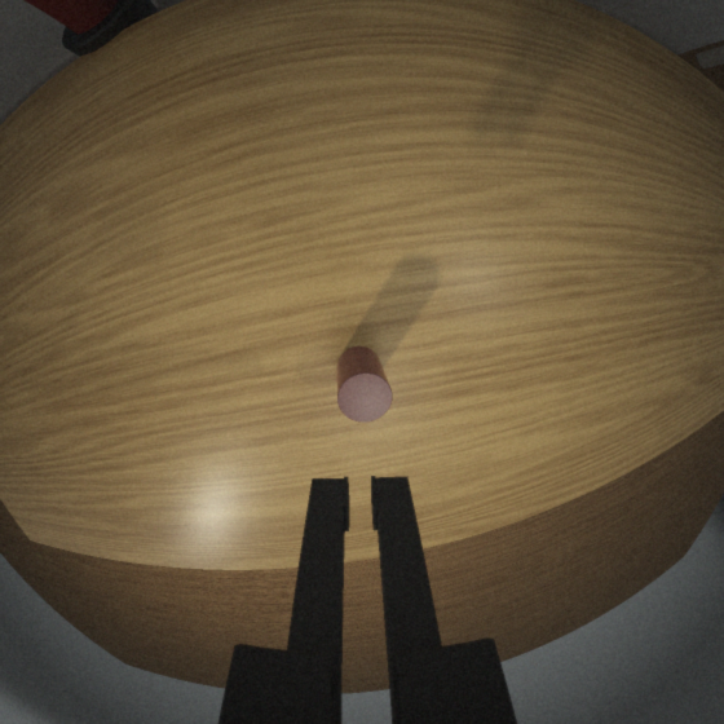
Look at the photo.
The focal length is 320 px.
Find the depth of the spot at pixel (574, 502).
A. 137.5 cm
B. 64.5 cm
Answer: A
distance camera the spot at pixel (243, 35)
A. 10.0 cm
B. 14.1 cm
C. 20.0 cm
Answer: B
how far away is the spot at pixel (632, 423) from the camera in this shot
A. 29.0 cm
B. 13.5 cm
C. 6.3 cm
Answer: A
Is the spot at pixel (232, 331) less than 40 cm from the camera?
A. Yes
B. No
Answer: A
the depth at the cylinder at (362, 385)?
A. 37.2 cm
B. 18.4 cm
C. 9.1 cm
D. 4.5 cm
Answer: B
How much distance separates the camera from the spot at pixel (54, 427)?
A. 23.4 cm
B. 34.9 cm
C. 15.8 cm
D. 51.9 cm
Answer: A
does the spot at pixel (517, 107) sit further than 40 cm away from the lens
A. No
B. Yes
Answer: A
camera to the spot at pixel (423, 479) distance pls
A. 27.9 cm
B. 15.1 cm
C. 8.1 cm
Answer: A
